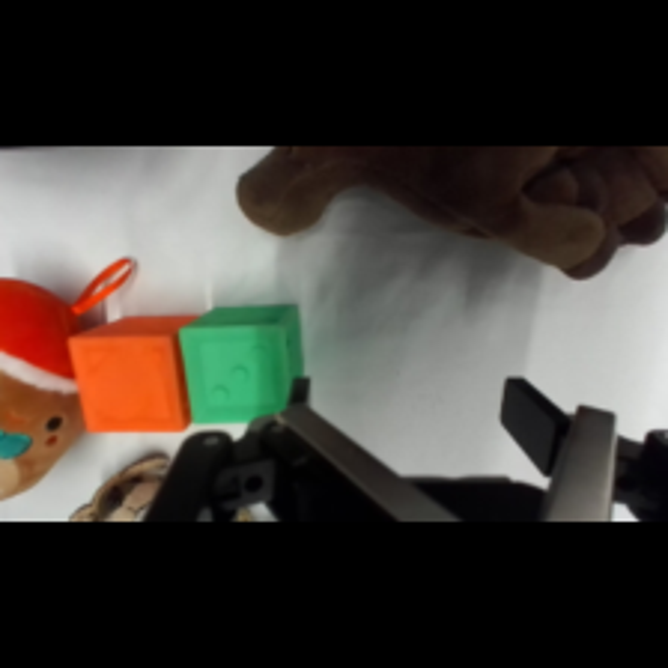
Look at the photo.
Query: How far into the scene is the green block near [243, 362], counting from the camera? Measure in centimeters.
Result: The z-distance from the camera to the green block near [243, 362] is 18.6 cm.
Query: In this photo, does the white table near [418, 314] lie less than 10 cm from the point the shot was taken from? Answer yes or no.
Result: no
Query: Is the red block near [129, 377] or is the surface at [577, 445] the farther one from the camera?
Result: Ranking the red block near [129, 377] and the surface at [577, 445] by depth, the farther comes out as the red block near [129, 377].
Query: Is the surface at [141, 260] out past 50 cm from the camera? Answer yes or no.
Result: no
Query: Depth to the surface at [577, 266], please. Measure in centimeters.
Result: From the viewpoint of this photo, the surface at [577, 266] is 18.1 cm away.
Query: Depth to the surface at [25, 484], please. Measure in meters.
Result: Along the camera's viewing axis, the surface at [25, 484] is 0.199 m out.
